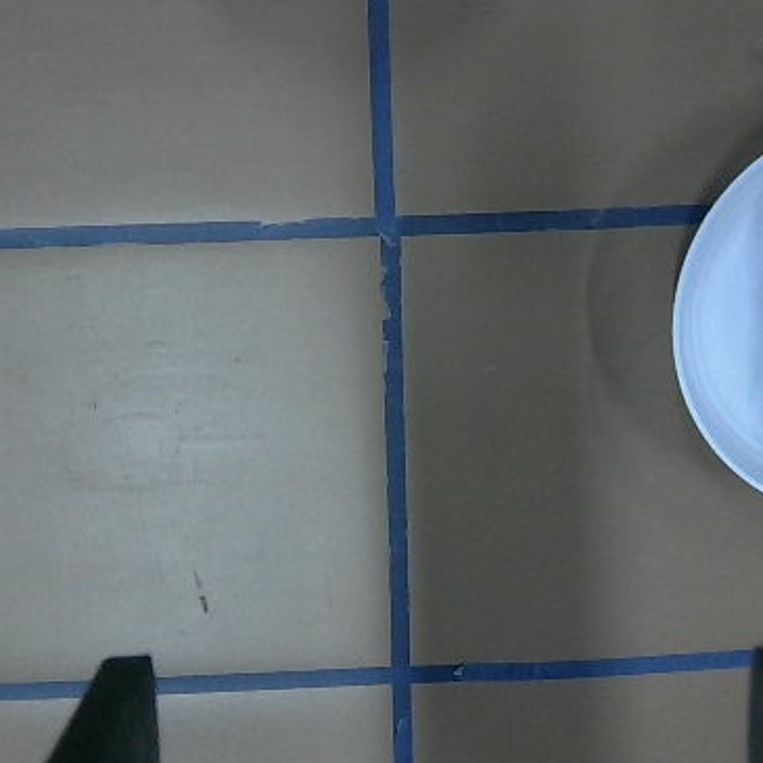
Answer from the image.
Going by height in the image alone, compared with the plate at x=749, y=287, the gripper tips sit lower.
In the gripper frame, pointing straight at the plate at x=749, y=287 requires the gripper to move up.
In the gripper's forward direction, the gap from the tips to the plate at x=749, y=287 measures 33.7 cm.
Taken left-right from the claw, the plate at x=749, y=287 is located 17.6 cm right.
